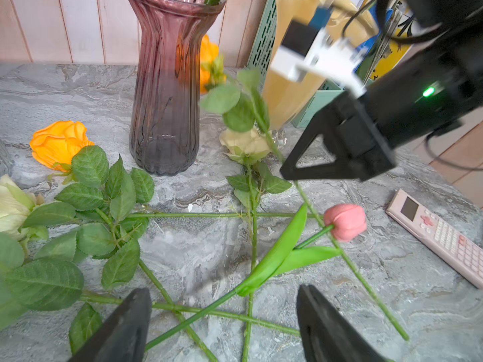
1. Horizontally in the image, which side of the gripper is the orange rose @ x=57, y=142 on?
left
2. Must the purple vase @ x=166, y=134 go left or right to be in the horizontal centre of the picture?
right
3. Would the fingertips overshoot the level of the purple vase @ x=166, y=134 were the gripper moved 400 mm forward along its axis?
yep
